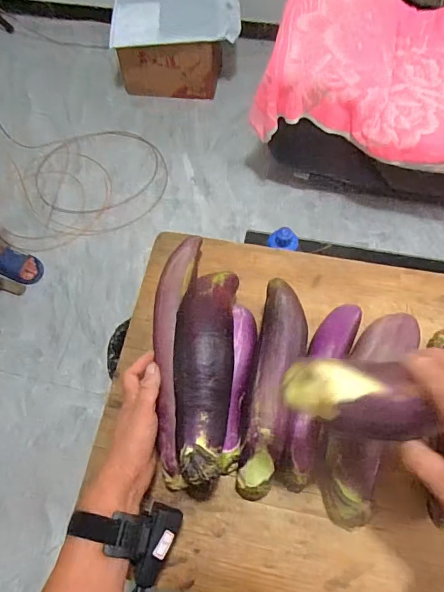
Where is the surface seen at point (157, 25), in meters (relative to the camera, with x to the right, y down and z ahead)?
(-0.253, -1.052, 1.633)

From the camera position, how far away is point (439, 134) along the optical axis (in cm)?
119.5

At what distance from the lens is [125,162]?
1.696 m

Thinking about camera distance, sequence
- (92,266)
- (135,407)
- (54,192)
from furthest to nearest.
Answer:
(54,192)
(92,266)
(135,407)

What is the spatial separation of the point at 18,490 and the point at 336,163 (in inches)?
57.62

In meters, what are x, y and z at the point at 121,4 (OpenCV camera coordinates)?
(-0.424, -1.230, 1.774)

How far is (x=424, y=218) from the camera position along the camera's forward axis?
1511mm

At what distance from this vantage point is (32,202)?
1649mm

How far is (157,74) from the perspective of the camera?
179.3 centimetres

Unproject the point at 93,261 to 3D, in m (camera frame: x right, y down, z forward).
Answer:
(-0.470, -0.126, 1.521)

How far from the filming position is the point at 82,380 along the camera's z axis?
4.302 ft

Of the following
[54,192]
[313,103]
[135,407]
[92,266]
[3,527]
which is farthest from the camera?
[54,192]

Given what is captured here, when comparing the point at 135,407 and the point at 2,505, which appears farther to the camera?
the point at 2,505

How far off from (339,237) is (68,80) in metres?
1.503

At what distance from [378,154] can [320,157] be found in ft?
0.983

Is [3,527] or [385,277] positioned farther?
[3,527]

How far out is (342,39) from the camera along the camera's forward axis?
1.214 metres

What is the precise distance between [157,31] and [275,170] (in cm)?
69.8

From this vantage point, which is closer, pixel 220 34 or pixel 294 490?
pixel 294 490

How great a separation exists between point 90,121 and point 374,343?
1736mm

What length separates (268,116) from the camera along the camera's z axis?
1322 millimetres

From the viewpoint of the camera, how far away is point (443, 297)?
0.550m

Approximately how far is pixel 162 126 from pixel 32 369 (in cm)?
111.9
